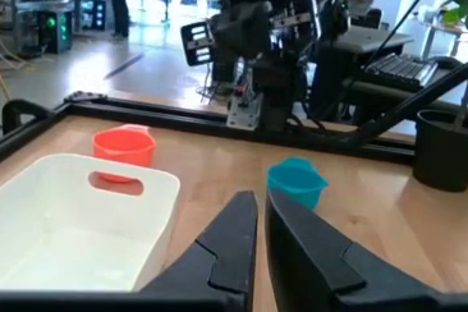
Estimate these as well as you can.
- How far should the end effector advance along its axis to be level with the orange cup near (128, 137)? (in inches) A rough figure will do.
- The orange cup near (128, 137): 15 in.
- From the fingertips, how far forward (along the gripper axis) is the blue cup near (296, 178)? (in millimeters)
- The blue cup near (296, 178): 389 mm.
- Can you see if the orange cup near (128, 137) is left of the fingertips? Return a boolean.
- true
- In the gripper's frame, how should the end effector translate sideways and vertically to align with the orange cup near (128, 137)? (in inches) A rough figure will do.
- Go 5 in to the left and 4 in down.
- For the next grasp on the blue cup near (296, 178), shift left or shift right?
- Right, judging by the image.
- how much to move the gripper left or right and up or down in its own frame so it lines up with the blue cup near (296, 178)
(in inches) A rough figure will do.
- The in-plane displacement from the gripper axis to the blue cup near (296, 178) amounts to 3 in to the right and 7 in down.
